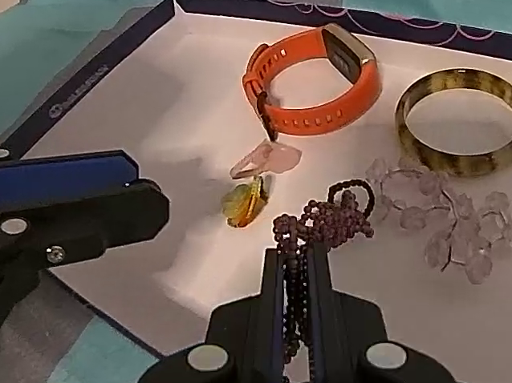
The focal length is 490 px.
Query: If this photo were rotated 90 degrees clockwise, would the orange watch be above or below the yellow pendant?
Result: below
Query: To make the yellow pendant bump the orange watch by a sideways shove, should the shove go leftward or rightward, as the camera sees it?
Result: rightward
Query: With y measured downward from the top of the image, whose center has the higher y number, the orange watch or the yellow pendant?
Result: the yellow pendant
